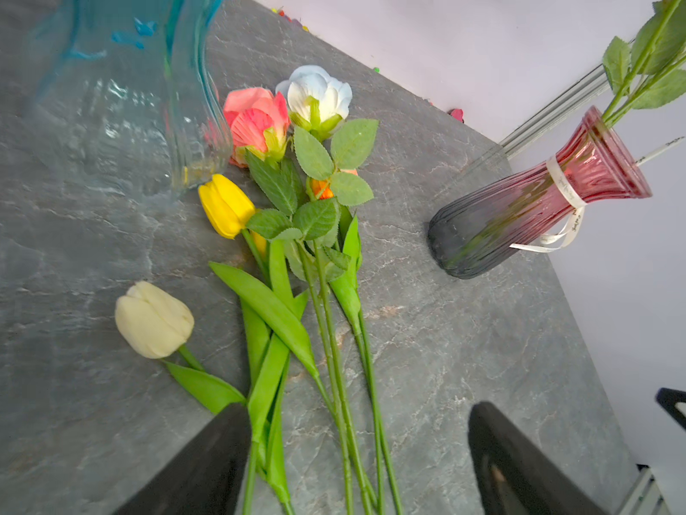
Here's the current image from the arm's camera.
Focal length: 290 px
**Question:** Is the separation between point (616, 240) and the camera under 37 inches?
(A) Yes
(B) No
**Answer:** (A)

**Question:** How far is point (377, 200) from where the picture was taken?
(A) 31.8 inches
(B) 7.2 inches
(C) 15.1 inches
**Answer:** (C)

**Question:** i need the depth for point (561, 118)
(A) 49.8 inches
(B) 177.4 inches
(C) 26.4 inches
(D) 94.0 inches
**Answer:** (C)

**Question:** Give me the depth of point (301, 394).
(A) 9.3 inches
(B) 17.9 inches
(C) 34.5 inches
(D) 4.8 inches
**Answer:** (A)

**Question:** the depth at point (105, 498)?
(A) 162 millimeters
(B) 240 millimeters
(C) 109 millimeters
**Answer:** (A)

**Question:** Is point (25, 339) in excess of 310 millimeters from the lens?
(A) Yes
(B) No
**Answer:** (B)

